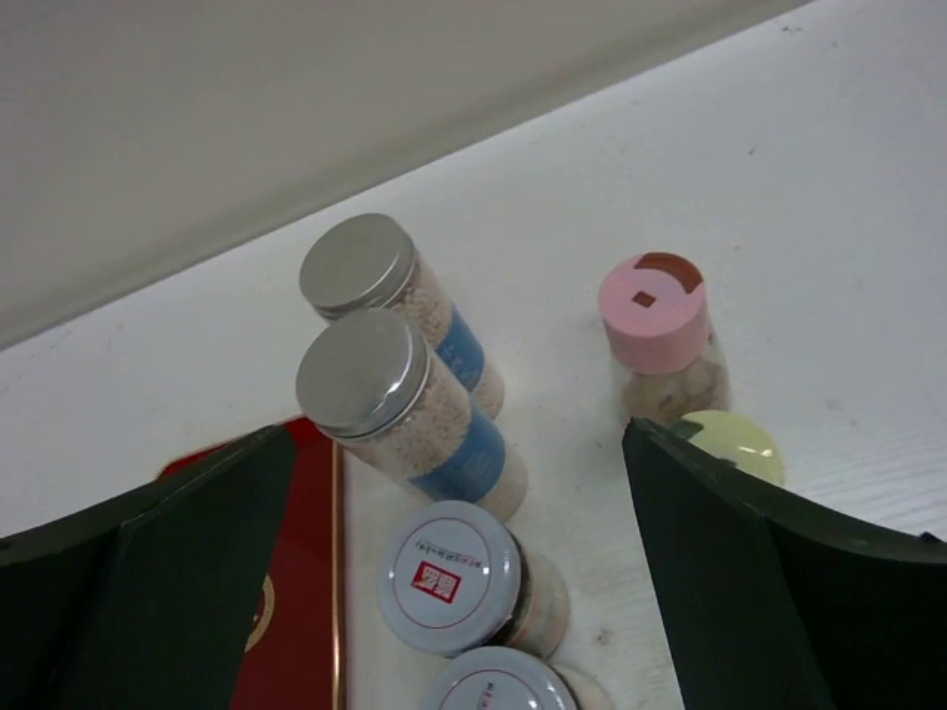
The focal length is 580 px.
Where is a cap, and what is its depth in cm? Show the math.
Location: (449, 573)
Endpoints: (395, 633), (502, 525)
Size in the image = √((502 - 395)² + (633 - 525)²) = 152 px
True size ≈ 6.1 cm
Distance = focal length × true size / size in the image = 580 × 6.1 / 152 = 23.3 cm
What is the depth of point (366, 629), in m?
0.34
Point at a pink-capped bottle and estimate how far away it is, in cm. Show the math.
Location: (653, 296)
Endpoints: (611, 350), (710, 325)
Size in the image = √((710 - 611)² + (350 - 325)²) = 102 px
True size ≈ 4.5 cm
Distance = focal length × true size / size in the image = 580 × 4.5 / 102 = 25.6 cm
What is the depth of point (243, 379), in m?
0.49
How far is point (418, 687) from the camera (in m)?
0.31
